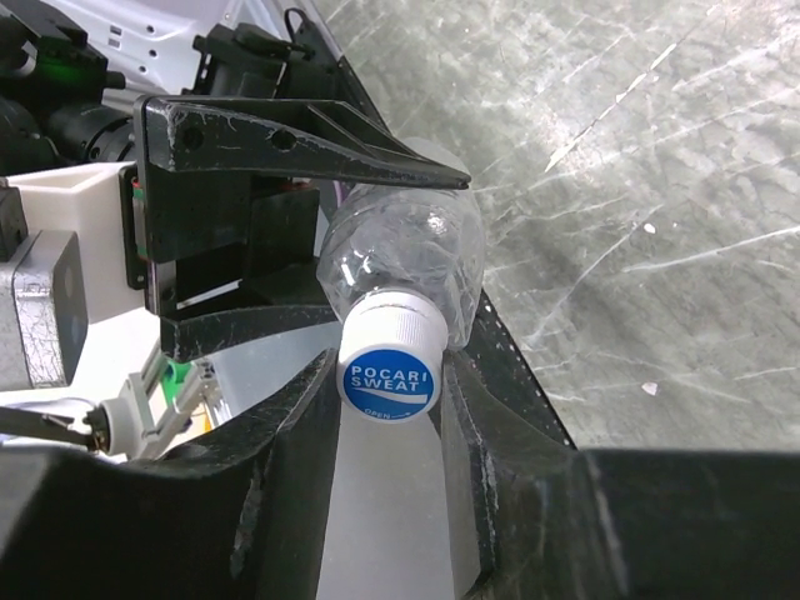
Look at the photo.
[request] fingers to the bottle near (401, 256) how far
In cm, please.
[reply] Approximately 4.1 cm.
